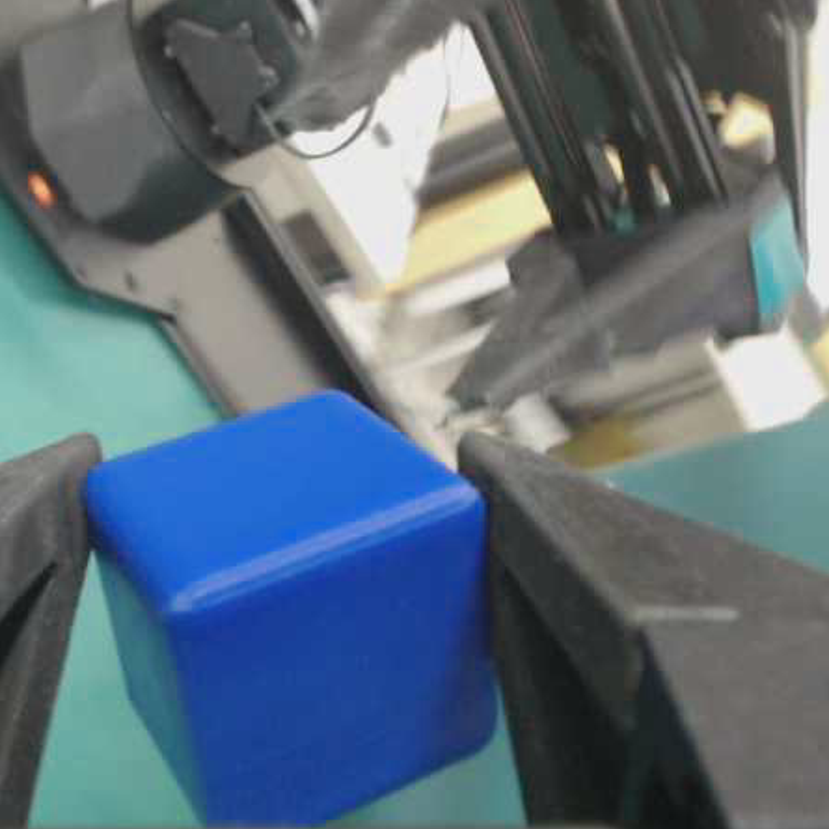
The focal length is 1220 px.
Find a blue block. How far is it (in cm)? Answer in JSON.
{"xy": [289, 552], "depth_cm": 11.6}
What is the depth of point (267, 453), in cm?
13.5
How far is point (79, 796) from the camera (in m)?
0.517
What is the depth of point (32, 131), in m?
0.591
